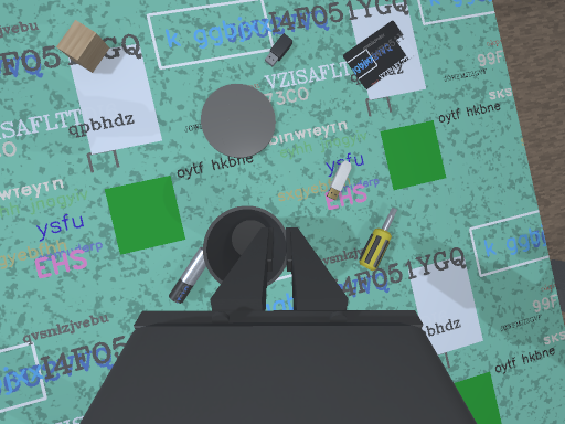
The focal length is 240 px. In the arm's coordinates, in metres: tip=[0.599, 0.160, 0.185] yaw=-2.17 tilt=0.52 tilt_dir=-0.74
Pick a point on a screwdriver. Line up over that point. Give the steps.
Screwdriver: at (377, 244)
Spot straight below the gripper: (269, 223)
Error right in the picture ~ 0.130 m
Error up in the picture ~ -0.026 m
Picture right, in the arm's axes = (cos(yaw), sin(yaw)) = (cos(-2.17), sin(-2.17)) = (-0.564, -0.826)
Picture up, in the arm's axes = (-sin(yaw), cos(yaw)) = (0.826, -0.564)
Move = error right * picture right + error up * picture up = 0.130 * (-0.564, -0.826) + (-0.026) * (0.826, -0.564) = (-0.095, -0.093) m
Goal = tip + move = (0.599, 0.160) + (-0.095, -0.093) = (0.504, 0.067) m
Length of the move = sqrt((-0.095)**2 + (-0.093)**2) = 0.133 m
Lined up to begin with (within 0.02 m)? 0.133 >= 0.02, so no
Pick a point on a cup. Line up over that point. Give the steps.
Cup: at (234, 243)
Spot straight below the gripper: (269, 223)
Error right in the picture ~ -0.041 m
Error up in the picture ~ -0.025 m
Picture right, in the arm's axes = (cos(yaw), sin(yaw)) = (cos(-2.17), sin(-2.17)) = (-0.564, -0.826)
Picture up, in the arm's axes = (-sin(yaw), cos(yaw)) = (0.826, -0.564)
Move = error right * picture right + error up * picture up = -0.041 * (-0.564, -0.826) + (-0.025) * (0.826, -0.564) = (0.002, 0.048) m
Goal = tip + move = (0.599, 0.160) + (0.002, 0.048) = (0.601, 0.208) m
Length of the move = sqrt(0.002**2 + 0.048**2) = 0.048 m
Lined up to begin with (within 0.02 m)? 0.048 >= 0.02, so no
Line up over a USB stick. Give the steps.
USB stick: at (339, 180)
Spot straight below the gripper: (269, 223)
Error right in the picture ~ 0.088 m
Error up in the picture ~ 0.053 m
Picture right, in the arm's axes = (cos(yaw), sin(yaw)) = (cos(-2.17), sin(-2.17)) = (-0.564, -0.826)
Picture up, in the arm's axes = (-sin(yaw), cos(yaw)) = (0.826, -0.564)
Move = error right * picture right + error up * picture up = 0.088 * (-0.564, -0.826) + 0.053 * (0.826, -0.564) = (-0.006, -0.103) m
Goal = tip + move = (0.599, 0.160) + (-0.006, -0.103) = (0.593, 0.057) m
Length of the move = sqrt((-0.006)**2 + (-0.103)**2) = 0.103 m
Lined up to begin with (within 0.02 m)? 0.103 >= 0.02, so no
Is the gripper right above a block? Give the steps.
Block: at (83, 46)
Spot straight below the gripper: (269, 223)
Error right in the picture ~ -0.200 m
Error up in the picture ~ 0.189 m
Picture right, in the arm's axes = (cos(yaw), sin(yaw)) = (cos(-2.17), sin(-2.17)) = (-0.564, -0.826)
Picture up, in the arm's axes = (-sin(yaw), cos(yaw)) = (0.826, -0.564)
Move = error right * picture right + error up * picture up = -0.200 * (-0.564, -0.826) + 0.189 * (0.826, -0.564) = (0.269, 0.059) m
Goal = tip + move = (0.599, 0.160) + (0.269, 0.059) = (0.868, 0.219) m
Length of the move = sqrt(0.269**2 + 0.059**2) = 0.275 m
Lined up (within 0.02 m)? 0.275 >= 0.02, so no
